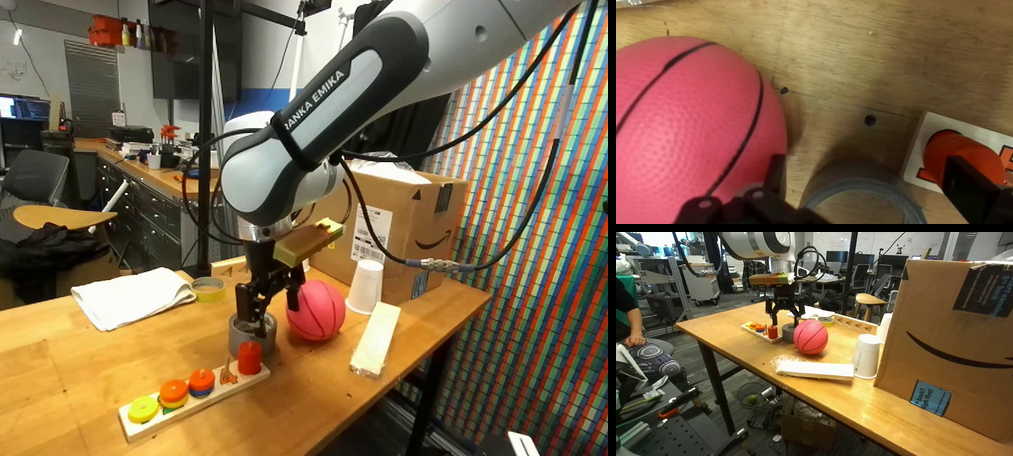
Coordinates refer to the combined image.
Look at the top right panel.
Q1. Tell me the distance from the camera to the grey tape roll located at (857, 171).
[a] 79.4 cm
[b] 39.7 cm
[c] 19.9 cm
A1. c

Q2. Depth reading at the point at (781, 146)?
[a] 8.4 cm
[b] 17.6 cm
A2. b

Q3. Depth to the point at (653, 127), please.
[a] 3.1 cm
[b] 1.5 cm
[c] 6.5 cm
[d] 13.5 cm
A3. d

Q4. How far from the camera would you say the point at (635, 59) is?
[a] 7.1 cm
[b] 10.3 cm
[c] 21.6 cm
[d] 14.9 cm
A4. d

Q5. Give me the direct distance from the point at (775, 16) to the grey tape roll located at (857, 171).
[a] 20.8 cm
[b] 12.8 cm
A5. b

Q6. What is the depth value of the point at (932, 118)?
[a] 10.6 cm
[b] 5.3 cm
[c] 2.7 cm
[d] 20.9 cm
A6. d

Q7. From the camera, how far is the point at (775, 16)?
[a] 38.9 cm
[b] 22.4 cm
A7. b

